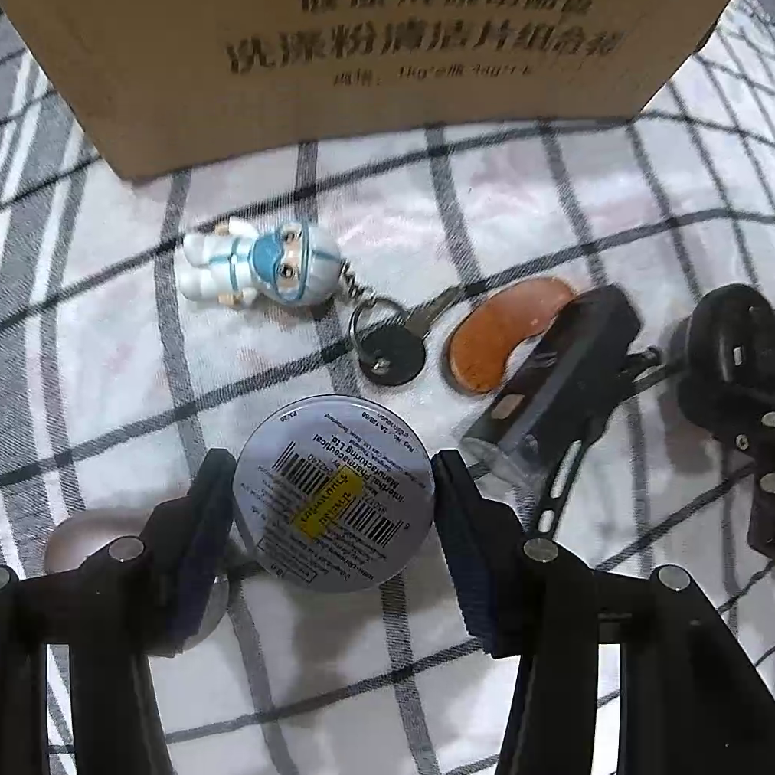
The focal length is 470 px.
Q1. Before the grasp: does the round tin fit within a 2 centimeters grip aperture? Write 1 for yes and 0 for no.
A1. 0

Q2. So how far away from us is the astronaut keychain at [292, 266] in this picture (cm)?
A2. around 13.6 centimeters

